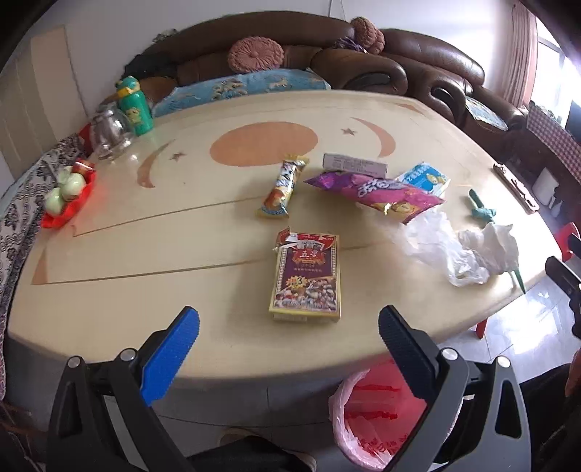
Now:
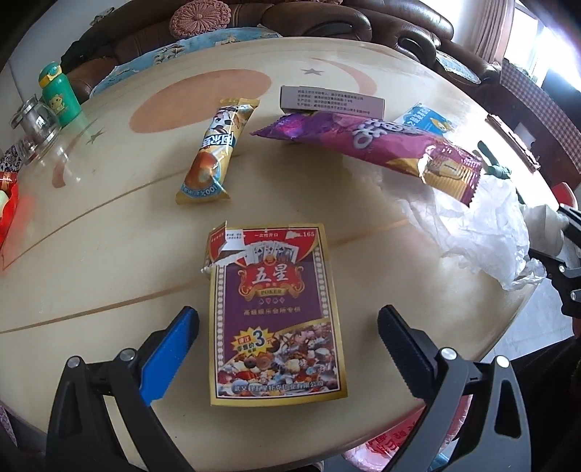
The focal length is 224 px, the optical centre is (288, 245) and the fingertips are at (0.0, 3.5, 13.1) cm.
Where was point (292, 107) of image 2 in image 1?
[329, 168]
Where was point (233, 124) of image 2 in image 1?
[293, 174]
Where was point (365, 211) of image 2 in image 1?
[366, 233]
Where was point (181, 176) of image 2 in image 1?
[259, 200]
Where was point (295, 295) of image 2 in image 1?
[320, 264]
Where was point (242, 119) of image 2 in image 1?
[298, 171]
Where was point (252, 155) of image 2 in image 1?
[303, 195]
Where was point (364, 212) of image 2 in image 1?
[365, 234]
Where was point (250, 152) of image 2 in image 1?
[302, 193]
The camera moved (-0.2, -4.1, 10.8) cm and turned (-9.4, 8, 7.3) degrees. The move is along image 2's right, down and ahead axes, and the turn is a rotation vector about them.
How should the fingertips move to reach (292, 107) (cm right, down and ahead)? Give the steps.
Same point in image 1: (329, 168)
Lens distortion: too large to triangulate
Estimated depth ≈ 15.0 cm
Right of the camera ≈ 0.3 cm
Down from the camera ≈ -10.7 cm
From the fingertips = (right, down, depth) - fingertips = (0.3, -10.7, 15.0) - (0.0, 3.5, 13.1) = (0.3, -14.2, 1.9) cm
Between the fingers? no
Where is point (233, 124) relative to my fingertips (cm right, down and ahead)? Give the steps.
Same point in image 1: (293, 174)
Lens distortion: too large to triangulate
Estimated depth ≈ 15.2 cm
Right of the camera ≈ -4.3 cm
Down from the camera ≈ -9.4 cm
From the fingertips = (right, down, depth) - fingertips = (-4.3, -9.4, 15.2) - (0.0, 3.5, 13.1) = (-4.3, -12.9, 2.1) cm
Between the fingers? no
